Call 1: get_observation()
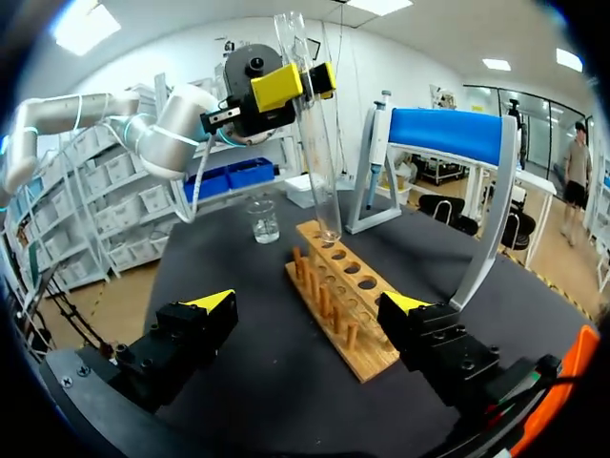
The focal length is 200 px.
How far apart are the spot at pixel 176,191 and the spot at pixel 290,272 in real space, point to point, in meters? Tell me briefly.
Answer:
Looks like 1.707m.
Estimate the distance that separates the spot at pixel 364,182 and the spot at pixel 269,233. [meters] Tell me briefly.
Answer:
roughly 0.236m
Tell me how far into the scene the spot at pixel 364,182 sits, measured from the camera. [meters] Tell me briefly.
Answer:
Estimated at 0.406m.
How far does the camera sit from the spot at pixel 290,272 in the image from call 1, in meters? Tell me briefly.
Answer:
Its depth is about 0.339m.
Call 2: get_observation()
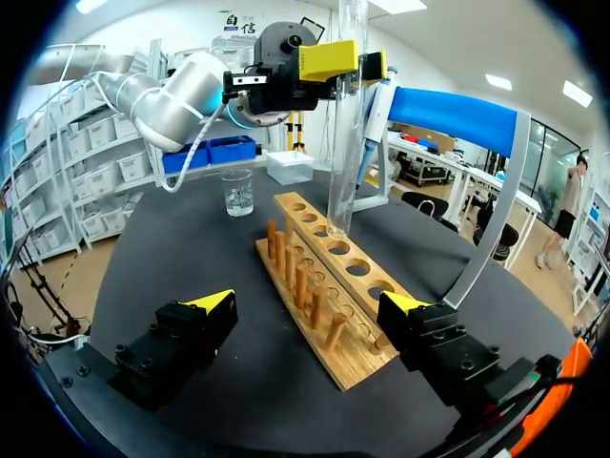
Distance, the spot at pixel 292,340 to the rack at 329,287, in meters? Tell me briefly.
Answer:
Straight line: 0.078m.
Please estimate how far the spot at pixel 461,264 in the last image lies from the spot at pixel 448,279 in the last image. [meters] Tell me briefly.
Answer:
My estimate is 0.061m.
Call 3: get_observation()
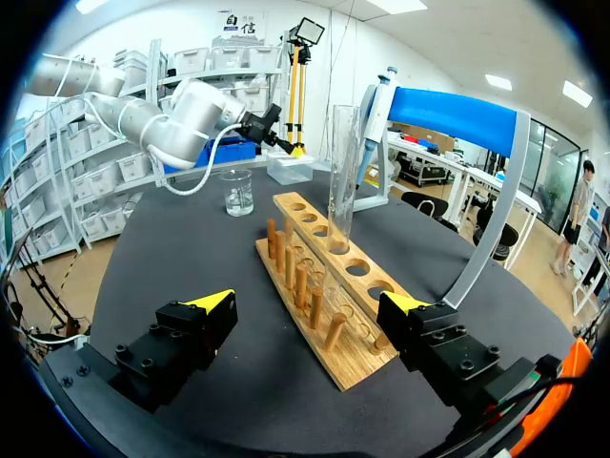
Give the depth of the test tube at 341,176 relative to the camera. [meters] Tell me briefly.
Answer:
It's about 0.145m away.
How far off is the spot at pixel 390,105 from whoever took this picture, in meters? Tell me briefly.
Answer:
0.269m, roughly.
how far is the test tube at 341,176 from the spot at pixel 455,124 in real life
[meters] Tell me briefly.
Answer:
I get 0.202m.
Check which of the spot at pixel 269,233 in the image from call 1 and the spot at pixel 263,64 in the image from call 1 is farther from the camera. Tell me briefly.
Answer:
The spot at pixel 269,233 in the image from call 1 lies farther out.
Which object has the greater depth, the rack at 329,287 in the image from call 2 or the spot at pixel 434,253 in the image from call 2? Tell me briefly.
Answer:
The spot at pixel 434,253 in the image from call 2, I'd say.
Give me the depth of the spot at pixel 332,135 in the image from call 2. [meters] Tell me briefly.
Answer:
Its depth is about 2.554m.
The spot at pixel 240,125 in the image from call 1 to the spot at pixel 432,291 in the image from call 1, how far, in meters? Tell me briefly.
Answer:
The distance is about 0.354m.
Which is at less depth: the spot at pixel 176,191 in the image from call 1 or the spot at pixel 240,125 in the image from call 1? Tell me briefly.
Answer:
The nearer one is the spot at pixel 240,125 in the image from call 1.
